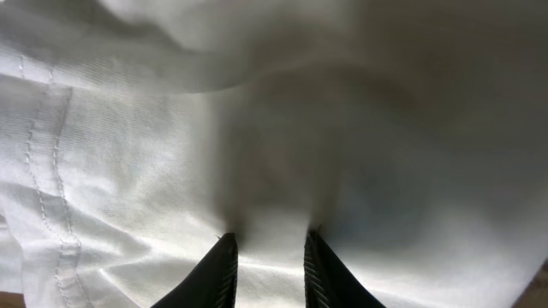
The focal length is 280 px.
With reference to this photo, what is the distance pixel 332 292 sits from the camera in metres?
0.059

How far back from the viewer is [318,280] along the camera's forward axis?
70mm

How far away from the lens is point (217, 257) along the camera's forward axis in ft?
0.240

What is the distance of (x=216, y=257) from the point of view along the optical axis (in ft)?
0.241

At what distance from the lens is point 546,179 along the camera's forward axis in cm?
10.7

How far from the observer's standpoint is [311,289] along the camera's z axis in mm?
84
